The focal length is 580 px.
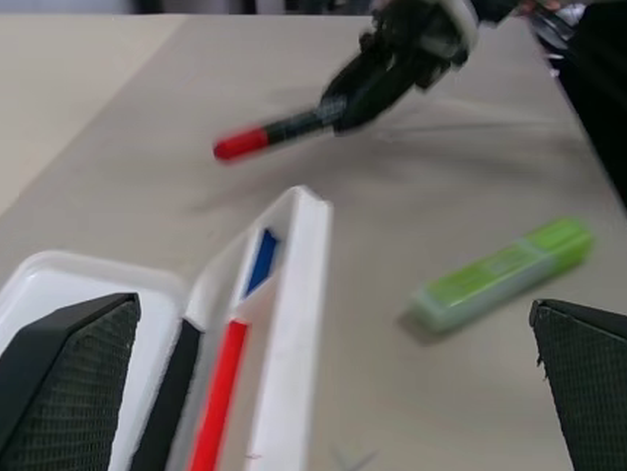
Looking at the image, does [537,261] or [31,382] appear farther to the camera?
[537,261]

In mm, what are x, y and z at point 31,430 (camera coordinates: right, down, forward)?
(-31, 21, 60)

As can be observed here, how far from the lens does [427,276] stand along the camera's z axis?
0.290 metres

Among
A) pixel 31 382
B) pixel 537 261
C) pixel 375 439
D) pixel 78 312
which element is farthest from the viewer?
pixel 537 261

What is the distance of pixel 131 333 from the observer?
98mm

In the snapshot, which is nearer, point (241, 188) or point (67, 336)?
point (67, 336)

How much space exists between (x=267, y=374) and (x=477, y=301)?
0.406 ft

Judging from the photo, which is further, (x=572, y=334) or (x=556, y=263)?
(x=556, y=263)

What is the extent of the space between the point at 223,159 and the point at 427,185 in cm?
12.5

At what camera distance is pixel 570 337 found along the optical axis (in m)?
0.091

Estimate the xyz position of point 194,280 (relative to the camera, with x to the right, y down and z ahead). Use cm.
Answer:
(-5.9, 2.3, 28.6)

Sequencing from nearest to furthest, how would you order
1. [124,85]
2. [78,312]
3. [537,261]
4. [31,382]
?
1. [31,382]
2. [78,312]
3. [537,261]
4. [124,85]

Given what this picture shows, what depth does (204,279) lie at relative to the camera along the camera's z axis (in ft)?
0.931

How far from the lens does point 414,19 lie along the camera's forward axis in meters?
0.334

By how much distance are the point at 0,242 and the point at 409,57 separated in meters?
0.262

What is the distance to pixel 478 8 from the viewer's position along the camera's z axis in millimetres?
366

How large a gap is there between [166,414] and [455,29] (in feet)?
0.863

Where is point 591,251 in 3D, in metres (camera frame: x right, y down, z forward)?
(0.146, 0.009, 0.305)

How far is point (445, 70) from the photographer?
36.4 cm

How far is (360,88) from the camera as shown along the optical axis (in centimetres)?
35.4

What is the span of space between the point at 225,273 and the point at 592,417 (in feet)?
0.707

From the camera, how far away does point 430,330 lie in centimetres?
26.2

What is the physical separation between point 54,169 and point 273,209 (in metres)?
0.204
